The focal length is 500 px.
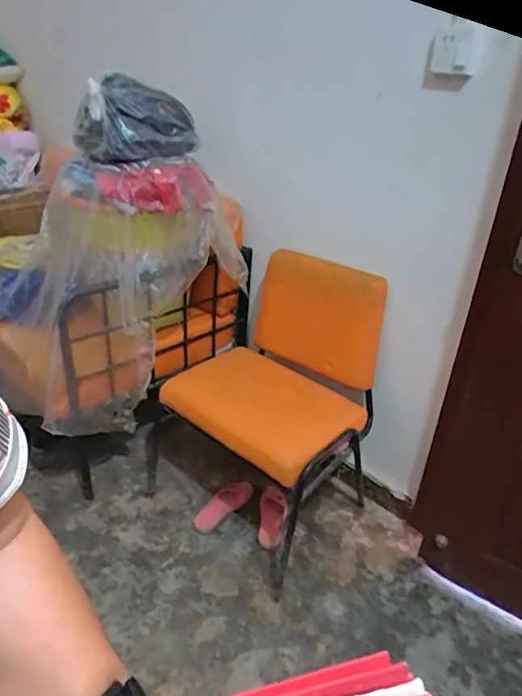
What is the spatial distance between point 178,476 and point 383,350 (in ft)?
2.61

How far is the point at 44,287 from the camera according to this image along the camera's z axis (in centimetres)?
142.6

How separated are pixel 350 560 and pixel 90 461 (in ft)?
3.14

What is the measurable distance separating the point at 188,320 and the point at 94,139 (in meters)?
0.61

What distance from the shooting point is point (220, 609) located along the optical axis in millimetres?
1275

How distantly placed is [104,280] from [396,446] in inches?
39.15

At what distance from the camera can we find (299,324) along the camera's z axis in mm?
1539

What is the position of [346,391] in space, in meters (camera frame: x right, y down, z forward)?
(0.237, 0.120, 1.379)

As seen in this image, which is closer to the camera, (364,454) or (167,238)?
(167,238)

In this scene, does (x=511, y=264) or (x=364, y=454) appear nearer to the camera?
(x=511, y=264)

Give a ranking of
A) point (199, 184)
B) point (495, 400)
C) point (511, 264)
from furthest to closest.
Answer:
1. point (199, 184)
2. point (495, 400)
3. point (511, 264)

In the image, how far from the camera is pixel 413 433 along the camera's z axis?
1.48 metres

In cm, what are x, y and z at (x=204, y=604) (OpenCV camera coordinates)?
(-14.6, 66.9, 129.4)

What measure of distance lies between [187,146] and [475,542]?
1.32 meters

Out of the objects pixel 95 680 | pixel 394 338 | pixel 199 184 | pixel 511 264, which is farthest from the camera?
pixel 394 338

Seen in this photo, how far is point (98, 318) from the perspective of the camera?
1.40 metres

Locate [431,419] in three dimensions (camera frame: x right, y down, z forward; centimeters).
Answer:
(49.3, 20.7, 143.9)

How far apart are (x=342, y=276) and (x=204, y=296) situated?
536 millimetres

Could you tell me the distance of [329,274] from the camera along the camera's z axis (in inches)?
53.98

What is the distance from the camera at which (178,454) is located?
6.186 feet

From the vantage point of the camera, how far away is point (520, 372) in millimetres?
1142

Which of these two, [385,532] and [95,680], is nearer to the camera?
[95,680]

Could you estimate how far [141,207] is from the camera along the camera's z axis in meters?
1.31
